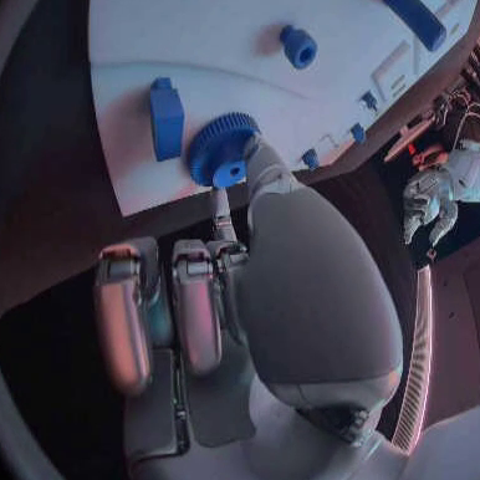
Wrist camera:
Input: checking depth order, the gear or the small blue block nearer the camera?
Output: the small blue block
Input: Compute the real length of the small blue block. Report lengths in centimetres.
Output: about 3.1 cm
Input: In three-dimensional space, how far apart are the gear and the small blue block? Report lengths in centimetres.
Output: about 5.9 cm
